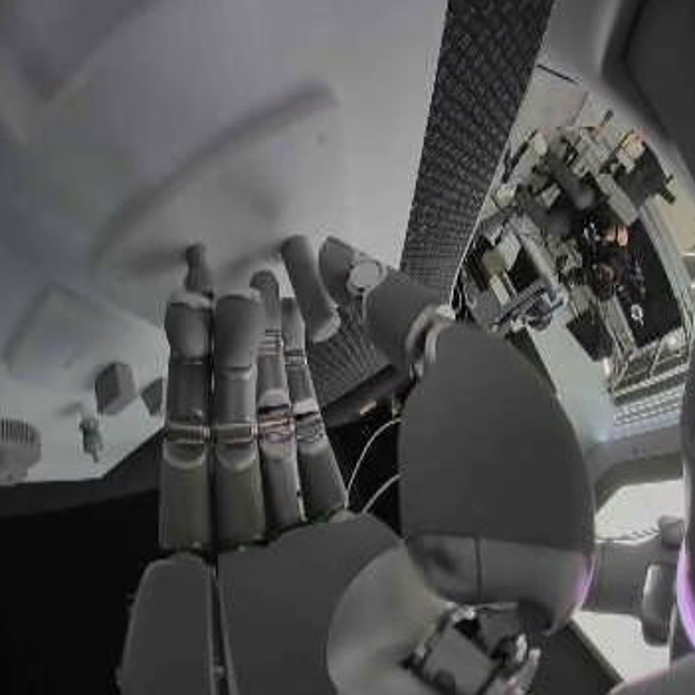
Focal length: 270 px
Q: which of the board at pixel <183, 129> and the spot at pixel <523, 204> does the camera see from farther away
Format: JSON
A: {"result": "spot at pixel <523, 204>"}
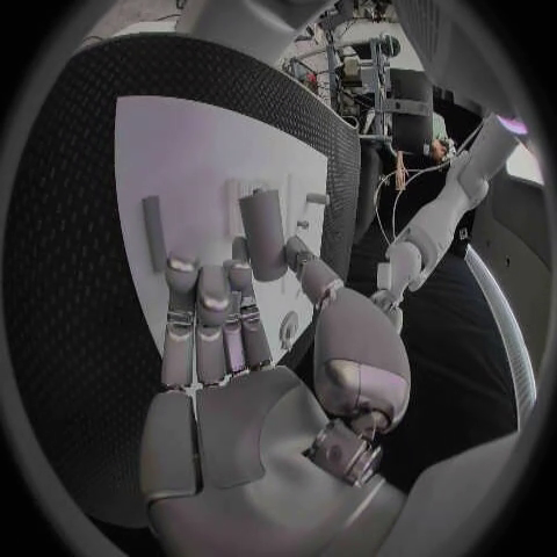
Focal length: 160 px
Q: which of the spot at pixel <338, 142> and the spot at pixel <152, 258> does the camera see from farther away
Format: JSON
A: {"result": "spot at pixel <338, 142>"}
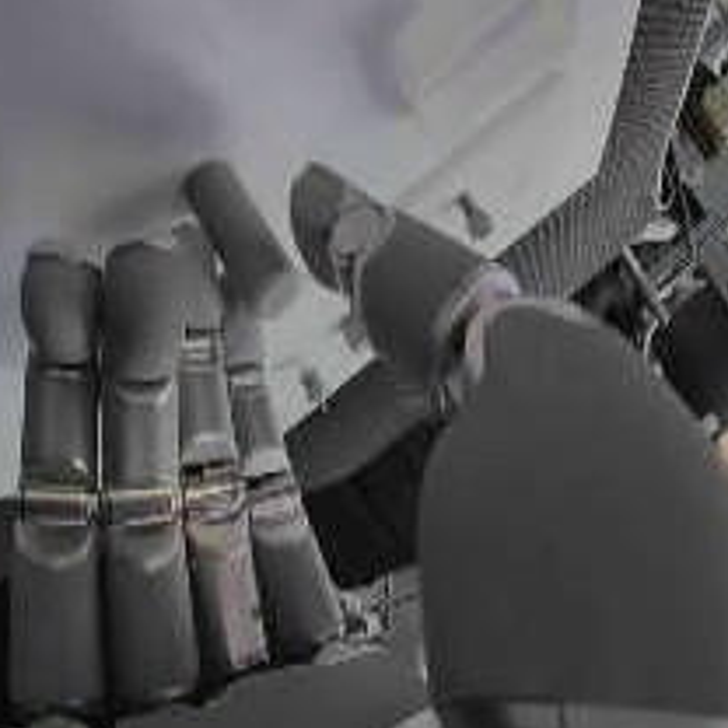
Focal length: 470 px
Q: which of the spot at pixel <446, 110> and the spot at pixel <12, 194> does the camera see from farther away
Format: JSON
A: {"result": "spot at pixel <446, 110>"}
